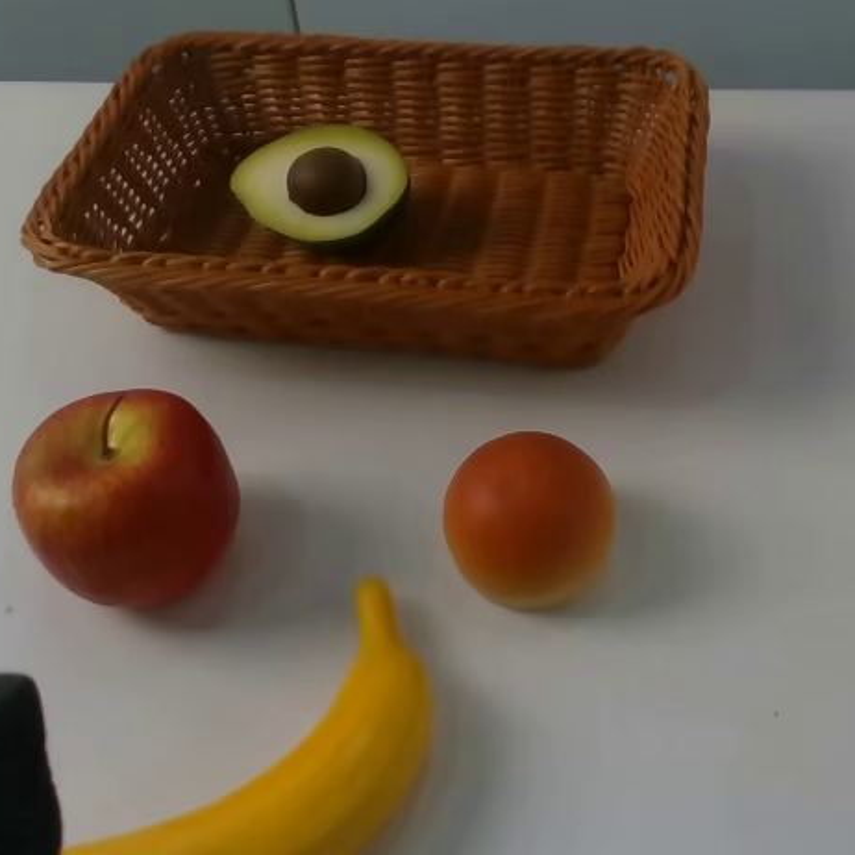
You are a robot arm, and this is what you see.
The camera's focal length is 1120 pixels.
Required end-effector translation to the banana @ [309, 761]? Move 1.6 in left, 6.6 in down and 7.5 in forward.
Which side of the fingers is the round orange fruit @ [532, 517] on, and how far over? That's 1.3 in right.
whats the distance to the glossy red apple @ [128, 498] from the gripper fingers roughly 11.7 in
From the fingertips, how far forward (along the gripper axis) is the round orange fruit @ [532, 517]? Roughly 10.1 in.
